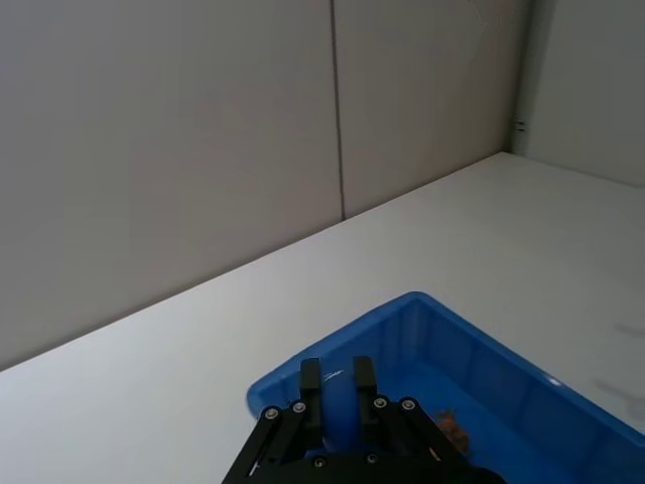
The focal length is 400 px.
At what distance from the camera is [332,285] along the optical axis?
488 mm

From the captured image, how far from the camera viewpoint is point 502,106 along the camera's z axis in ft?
2.576

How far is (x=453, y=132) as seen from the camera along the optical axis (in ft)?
2.368

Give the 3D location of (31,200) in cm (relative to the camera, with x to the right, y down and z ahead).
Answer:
(-27.0, -3.3, 36.3)

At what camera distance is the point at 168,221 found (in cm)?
45.5

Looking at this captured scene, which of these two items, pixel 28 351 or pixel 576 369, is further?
pixel 28 351

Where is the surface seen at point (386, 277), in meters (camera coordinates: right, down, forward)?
(0.078, 0.052, 0.497)

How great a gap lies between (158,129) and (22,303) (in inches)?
8.64

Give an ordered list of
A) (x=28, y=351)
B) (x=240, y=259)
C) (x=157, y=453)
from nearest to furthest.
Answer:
(x=157, y=453)
(x=28, y=351)
(x=240, y=259)

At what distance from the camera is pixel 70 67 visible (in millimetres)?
344

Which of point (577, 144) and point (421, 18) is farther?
point (577, 144)

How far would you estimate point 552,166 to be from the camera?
75.5cm

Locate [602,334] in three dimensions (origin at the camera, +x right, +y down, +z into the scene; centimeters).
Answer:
(28.1, 9.9, 39.7)

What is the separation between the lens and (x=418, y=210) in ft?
2.101

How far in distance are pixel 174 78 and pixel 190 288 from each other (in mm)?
244

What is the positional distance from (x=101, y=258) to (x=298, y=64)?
0.318 m

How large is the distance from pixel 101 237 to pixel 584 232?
620 mm

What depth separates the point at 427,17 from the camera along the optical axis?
578mm

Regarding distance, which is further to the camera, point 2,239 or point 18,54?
point 2,239

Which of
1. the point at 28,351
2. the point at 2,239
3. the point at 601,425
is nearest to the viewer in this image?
the point at 601,425

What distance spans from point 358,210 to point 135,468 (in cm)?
45.5

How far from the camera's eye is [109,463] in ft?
1.022

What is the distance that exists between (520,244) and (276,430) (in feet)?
1.611
